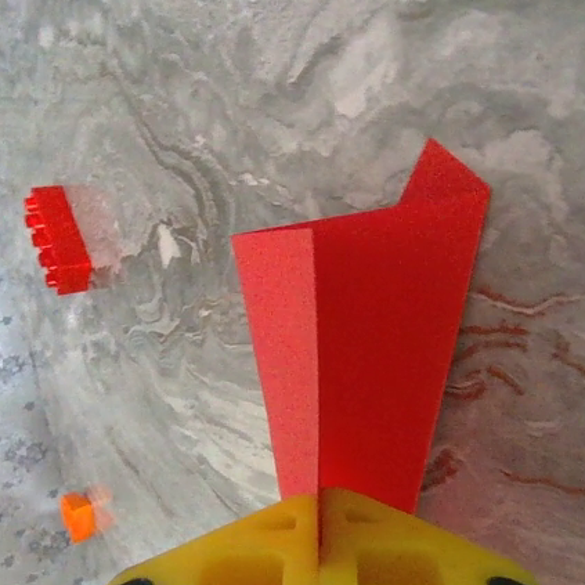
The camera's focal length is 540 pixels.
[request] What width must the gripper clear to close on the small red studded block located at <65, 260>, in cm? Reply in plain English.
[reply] roughly 2.9 cm
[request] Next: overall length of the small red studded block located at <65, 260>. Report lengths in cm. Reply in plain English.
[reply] 7.0 cm end to end.
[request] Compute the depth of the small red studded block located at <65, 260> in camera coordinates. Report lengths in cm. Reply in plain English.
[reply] Close to 32.5 cm.
